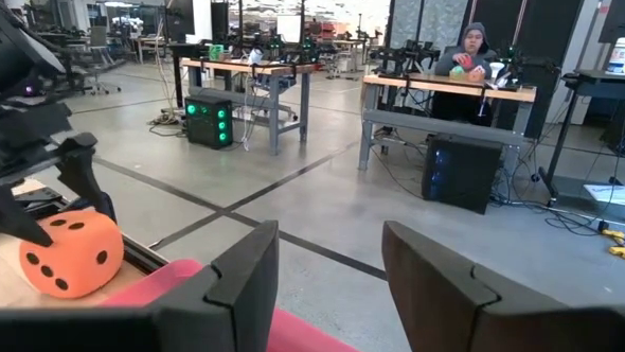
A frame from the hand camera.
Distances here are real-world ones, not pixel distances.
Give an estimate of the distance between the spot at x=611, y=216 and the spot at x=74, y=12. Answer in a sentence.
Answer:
The estimated distance from the spot at x=74, y=12 to the spot at x=611, y=216 is 6.89 m.
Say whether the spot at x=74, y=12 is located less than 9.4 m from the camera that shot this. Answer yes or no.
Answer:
Yes
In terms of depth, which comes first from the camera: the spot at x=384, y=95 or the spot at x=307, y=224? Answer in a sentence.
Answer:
Between the spot at x=384, y=95 and the spot at x=307, y=224, the one more in the foreground is the spot at x=307, y=224.
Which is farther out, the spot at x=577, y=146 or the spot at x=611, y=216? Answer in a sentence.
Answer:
Of the spot at x=577, y=146 and the spot at x=611, y=216, the one farther from the camera is the spot at x=577, y=146.
